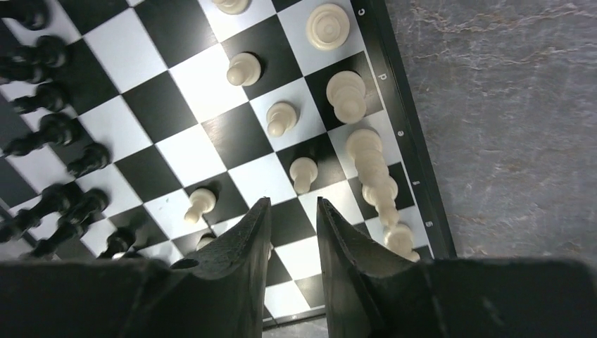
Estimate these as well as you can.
**Question:** To push the black pawn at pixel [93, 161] off the farther of the photo's left and right edges, which side of it do I poke, left or right?
**Answer:** left

**Question:** Suppose the right side of the image were blacked out. Would the black pawn be hidden?
**Answer:** no

